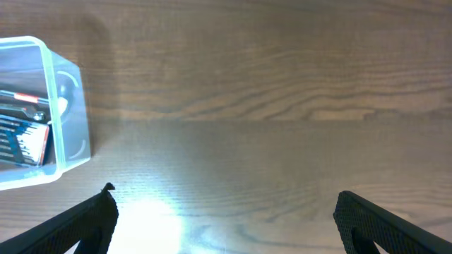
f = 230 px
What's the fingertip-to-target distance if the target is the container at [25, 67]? The gap between the jaw tips and the container is about 44.7 cm.
